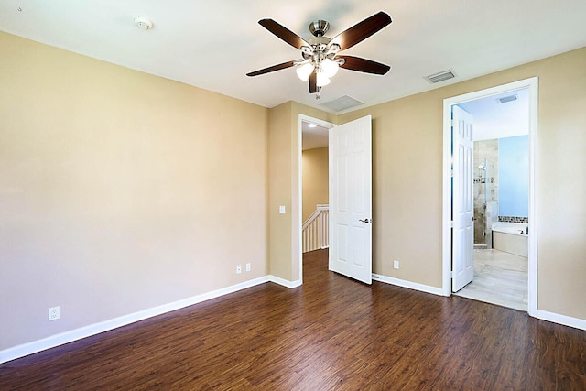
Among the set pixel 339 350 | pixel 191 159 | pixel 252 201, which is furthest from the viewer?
pixel 252 201

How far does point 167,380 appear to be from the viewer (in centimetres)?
202

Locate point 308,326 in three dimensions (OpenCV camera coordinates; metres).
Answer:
(0.16, 1.38, 2.81)

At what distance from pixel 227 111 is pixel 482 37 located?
2973 mm

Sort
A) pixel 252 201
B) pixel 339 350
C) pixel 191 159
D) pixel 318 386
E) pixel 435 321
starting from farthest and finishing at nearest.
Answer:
pixel 252 201 > pixel 191 159 > pixel 435 321 > pixel 339 350 > pixel 318 386

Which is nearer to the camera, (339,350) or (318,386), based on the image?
(318,386)

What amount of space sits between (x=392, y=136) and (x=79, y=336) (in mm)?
4462

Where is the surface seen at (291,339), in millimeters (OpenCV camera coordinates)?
(-13, 1381, 2566)

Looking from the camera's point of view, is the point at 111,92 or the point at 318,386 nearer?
the point at 318,386

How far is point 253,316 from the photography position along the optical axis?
3055 mm

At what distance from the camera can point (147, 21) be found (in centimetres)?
214

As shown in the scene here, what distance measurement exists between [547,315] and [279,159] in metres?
3.67

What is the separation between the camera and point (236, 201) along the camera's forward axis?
389 cm

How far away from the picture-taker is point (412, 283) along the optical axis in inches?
151

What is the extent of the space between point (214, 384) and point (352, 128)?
3.70 meters

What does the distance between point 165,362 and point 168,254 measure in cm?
125

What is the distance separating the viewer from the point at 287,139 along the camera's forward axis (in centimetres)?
403

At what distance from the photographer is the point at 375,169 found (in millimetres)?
4246

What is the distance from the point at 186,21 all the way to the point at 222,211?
2.26m

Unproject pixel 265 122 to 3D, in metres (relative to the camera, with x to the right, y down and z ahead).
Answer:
(-0.44, -1.17, 4.25)

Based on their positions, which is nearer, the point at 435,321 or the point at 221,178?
the point at 435,321

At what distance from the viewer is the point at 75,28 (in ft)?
7.36

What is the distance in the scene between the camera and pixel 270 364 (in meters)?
2.19
